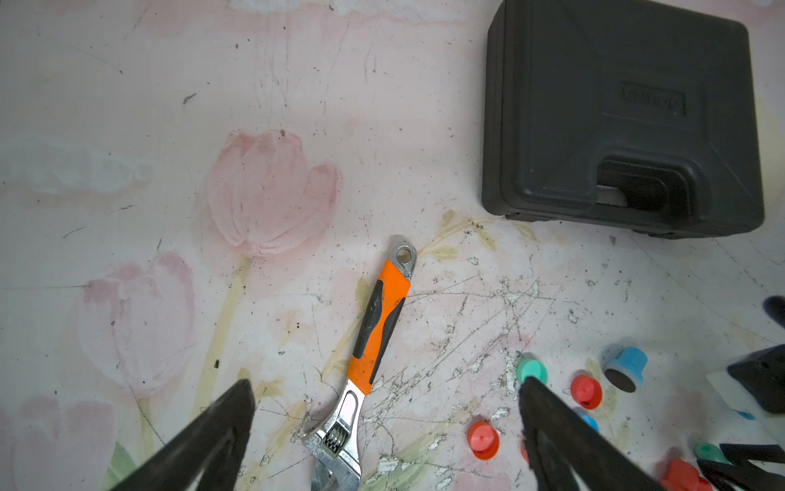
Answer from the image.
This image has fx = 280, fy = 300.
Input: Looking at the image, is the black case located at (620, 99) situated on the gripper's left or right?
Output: right
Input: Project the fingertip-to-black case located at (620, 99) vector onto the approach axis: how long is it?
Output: 183 millimetres
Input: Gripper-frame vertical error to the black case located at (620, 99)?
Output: up 82 millimetres
